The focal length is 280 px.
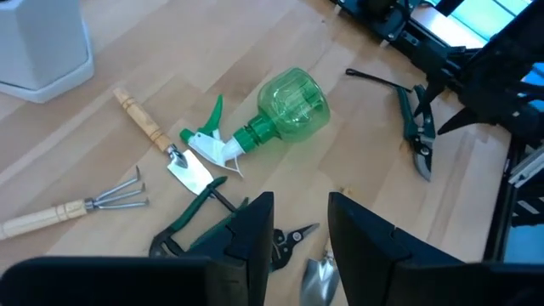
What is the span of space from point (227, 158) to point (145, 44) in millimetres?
205

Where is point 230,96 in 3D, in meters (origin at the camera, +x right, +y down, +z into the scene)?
(-0.062, -0.084, 0.389)

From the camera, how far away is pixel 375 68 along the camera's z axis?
481 millimetres

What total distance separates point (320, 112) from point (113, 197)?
259 mm

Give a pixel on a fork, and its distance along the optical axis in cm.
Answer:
(76, 206), 28.3 cm

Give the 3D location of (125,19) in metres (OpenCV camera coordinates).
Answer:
(-0.212, -0.193, 0.388)

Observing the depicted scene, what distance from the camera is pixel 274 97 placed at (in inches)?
12.93

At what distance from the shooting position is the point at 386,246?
0.06 meters

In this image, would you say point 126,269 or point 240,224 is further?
point 240,224

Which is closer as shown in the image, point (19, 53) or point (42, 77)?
point (19, 53)

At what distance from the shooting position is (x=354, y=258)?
79 millimetres

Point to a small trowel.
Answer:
[166, 145]

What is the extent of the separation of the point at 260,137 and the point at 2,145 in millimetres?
281

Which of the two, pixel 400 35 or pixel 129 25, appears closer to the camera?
pixel 129 25

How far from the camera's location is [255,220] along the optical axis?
0.08 m

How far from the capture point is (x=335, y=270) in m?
0.34

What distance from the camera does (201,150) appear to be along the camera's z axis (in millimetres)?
338

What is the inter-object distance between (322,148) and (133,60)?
0.945 ft

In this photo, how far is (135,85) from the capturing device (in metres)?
0.36
